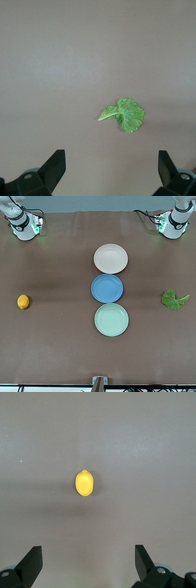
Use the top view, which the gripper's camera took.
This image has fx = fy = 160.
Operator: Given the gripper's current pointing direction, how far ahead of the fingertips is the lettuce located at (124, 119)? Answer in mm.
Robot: ~428 mm.
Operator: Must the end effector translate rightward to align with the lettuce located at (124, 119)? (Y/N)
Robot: Y.
